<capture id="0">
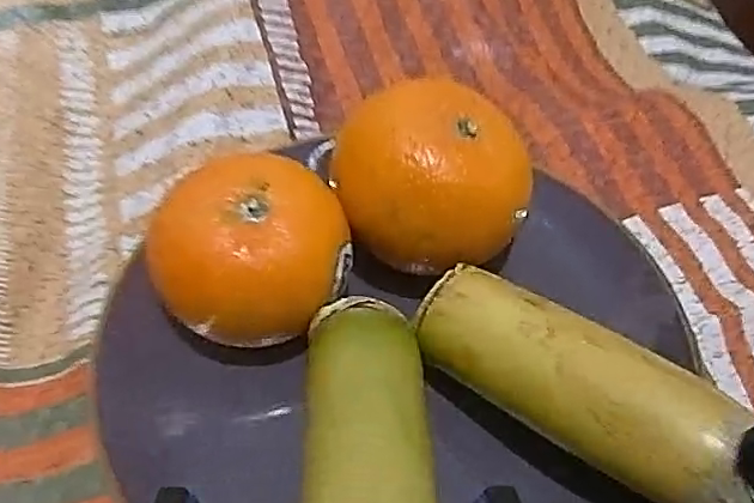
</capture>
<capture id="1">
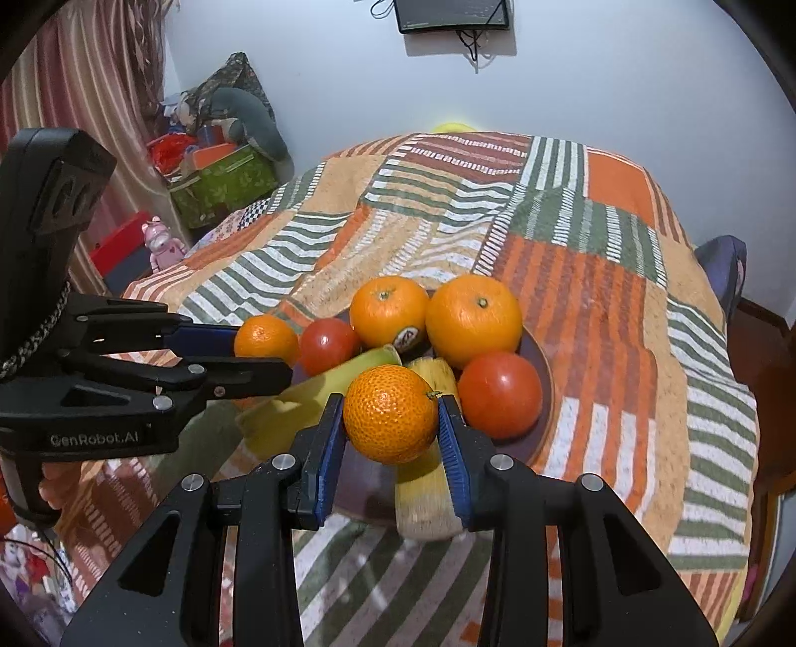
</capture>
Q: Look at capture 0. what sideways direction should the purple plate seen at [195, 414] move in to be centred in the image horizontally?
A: right
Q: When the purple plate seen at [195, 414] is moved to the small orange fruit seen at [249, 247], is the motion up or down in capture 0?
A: up
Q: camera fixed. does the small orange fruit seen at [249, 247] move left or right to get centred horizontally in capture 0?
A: right
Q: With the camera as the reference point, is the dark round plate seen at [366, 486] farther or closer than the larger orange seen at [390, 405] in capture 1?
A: farther
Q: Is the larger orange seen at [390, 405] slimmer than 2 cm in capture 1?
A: no
